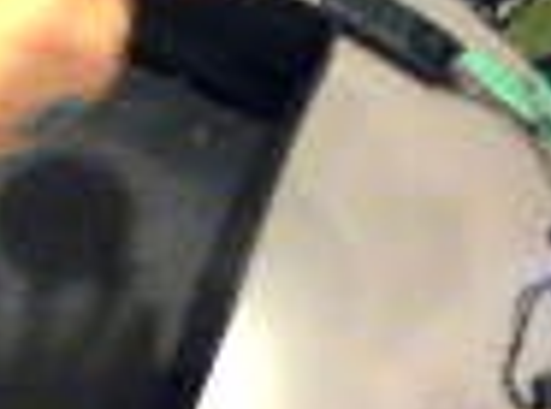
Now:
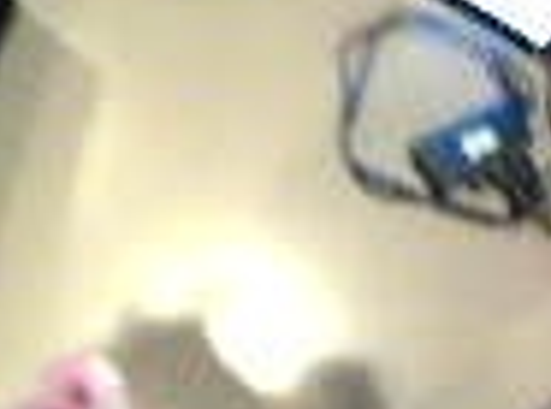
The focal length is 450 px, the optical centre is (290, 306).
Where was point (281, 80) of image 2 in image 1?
[480, 319]
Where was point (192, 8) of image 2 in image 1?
[432, 233]
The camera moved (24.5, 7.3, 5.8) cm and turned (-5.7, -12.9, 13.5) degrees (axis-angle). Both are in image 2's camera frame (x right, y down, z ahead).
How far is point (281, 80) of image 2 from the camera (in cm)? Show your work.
In image 1: (480, 319)
Lens distortion: too large to triangulate
Estimated depth ≈ 27.0 cm
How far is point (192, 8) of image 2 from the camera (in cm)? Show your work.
In image 1: (432, 233)
Lens distortion: too large to triangulate
Estimated depth ≈ 26.9 cm
